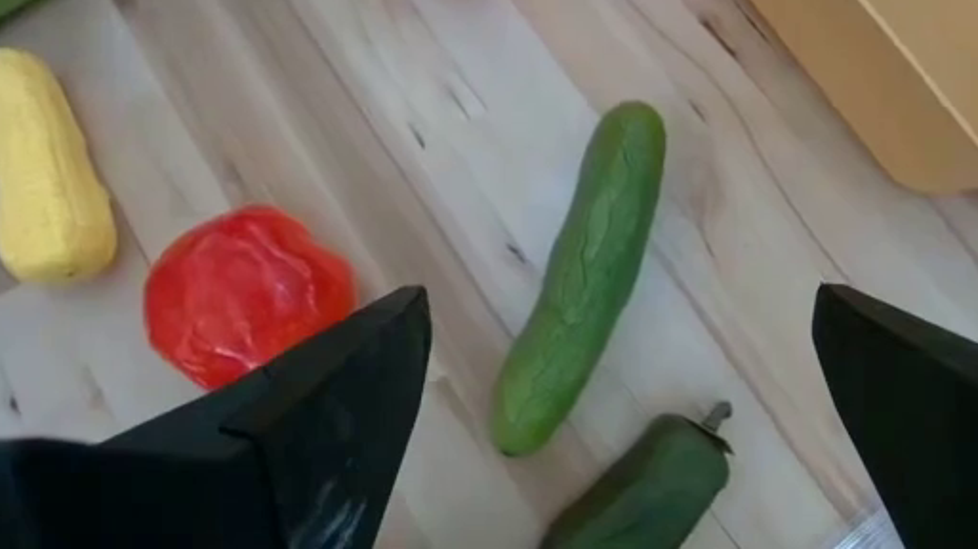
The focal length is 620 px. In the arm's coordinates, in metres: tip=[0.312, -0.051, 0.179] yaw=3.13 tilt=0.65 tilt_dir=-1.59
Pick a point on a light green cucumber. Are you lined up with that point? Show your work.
Light green cucumber: at (578, 275)
Going straight down, the gripper lands at: (592, 362)
Offset right in the image ~ -0.005 m
Offset up in the image ~ 0.035 m
Image right, in the arm's axes = (cos(yaw), sin(yaw)) = (cos(3.13), sin(3.13)) = (-1.000, 0.012)
Image up, in the arm's axes = (-sin(yaw), cos(yaw)) = (-0.012, -1.000)
Move = offset right * image right + offset up * image up = -0.005 * (-1.000, 0.012) + 0.035 * (-0.012, -1.000) = (0.005, -0.035) m
New position = tip + move = (0.312, -0.051) + (0.005, -0.035) = (0.317, -0.086) m
Distance to move = sqrt(0.005**2 + (-0.035)**2) = 0.035 m
Lined up (within 0.02 m)? 0.035 >= 0.02, so no
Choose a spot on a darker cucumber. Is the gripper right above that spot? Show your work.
Darker cucumber: at (645, 483)
Going straight down, the gripper lands at: (592, 362)
Offset right in the image ~ 0.022 m
Offset up in the image ~ -0.047 m
Image right, in the arm's axes = (cos(yaw), sin(yaw)) = (cos(3.13), sin(3.13)) = (-1.000, 0.012)
Image up, in the arm's axes = (-sin(yaw), cos(yaw)) = (-0.012, -1.000)
Move = offset right * image right + offset up * image up = 0.022 * (-1.000, 0.012) + (-0.047) * (-0.012, -1.000) = (-0.021, 0.047) m
New position = tip + move = (0.312, -0.051) + (-0.021, 0.047) = (0.291, -0.004) m
Distance to move = sqrt((-0.021)**2 + 0.047**2) = 0.051 m
Lined up (within 0.02 m)? 0.051 >= 0.02, so no
